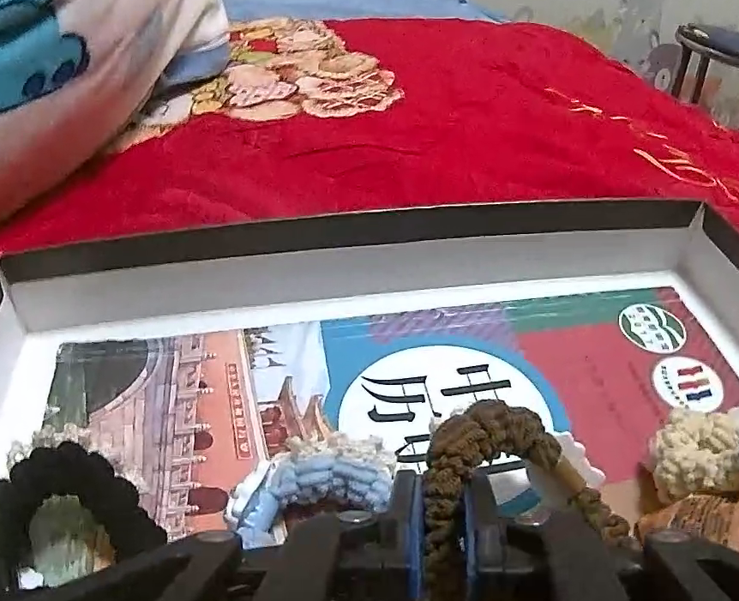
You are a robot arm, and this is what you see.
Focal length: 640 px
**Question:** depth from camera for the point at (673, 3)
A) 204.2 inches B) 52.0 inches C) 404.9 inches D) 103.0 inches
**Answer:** B

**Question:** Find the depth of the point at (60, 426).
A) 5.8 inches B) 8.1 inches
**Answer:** B

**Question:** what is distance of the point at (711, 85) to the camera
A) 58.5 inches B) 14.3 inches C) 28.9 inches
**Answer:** A

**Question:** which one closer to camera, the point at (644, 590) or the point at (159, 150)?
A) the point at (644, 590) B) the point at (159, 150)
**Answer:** A

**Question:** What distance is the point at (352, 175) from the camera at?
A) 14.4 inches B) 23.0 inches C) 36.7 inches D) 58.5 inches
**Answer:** A

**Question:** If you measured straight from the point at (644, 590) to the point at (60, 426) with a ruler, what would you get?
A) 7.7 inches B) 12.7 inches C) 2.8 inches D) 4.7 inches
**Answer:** A

